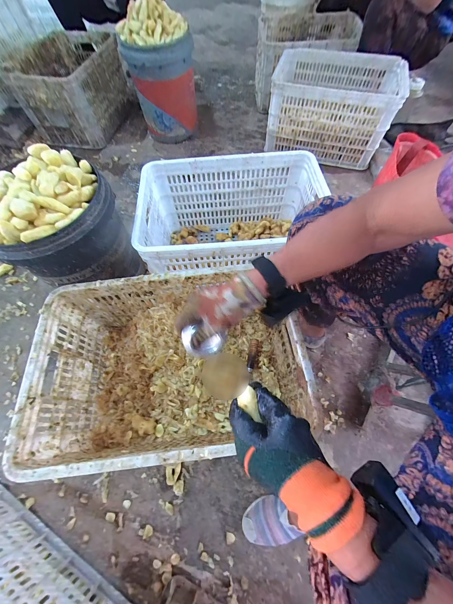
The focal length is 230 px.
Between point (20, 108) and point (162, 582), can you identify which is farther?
point (20, 108)

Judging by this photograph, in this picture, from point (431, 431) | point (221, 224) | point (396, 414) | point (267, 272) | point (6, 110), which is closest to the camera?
point (267, 272)

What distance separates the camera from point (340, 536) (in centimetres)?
17.0

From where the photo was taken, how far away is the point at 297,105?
927mm

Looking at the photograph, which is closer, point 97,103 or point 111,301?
point 111,301

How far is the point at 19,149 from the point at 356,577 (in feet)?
5.828

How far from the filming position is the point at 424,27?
3.263 ft

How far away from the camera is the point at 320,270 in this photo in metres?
0.311

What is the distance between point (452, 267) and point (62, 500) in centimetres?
95.3

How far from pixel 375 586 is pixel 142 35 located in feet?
4.662

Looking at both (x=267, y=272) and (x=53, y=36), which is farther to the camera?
(x=53, y=36)

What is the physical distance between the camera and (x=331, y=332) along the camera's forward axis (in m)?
0.739

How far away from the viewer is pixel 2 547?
45.4 centimetres

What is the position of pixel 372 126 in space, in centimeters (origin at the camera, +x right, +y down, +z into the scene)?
(60.7, -73.0, 95.1)

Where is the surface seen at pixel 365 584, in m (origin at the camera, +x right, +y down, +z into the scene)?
(0.099, 0.201, 0.163)

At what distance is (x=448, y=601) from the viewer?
15.6 centimetres

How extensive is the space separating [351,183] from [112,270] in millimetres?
1091

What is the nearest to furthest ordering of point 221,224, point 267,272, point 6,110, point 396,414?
1. point 267,272
2. point 396,414
3. point 221,224
4. point 6,110

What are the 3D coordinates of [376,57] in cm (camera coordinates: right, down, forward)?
(67.7, -110.5, 103.5)

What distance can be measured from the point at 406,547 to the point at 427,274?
0.334 meters

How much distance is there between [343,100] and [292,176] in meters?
0.473

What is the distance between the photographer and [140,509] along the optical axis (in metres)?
0.554

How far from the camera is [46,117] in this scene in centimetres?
105.5
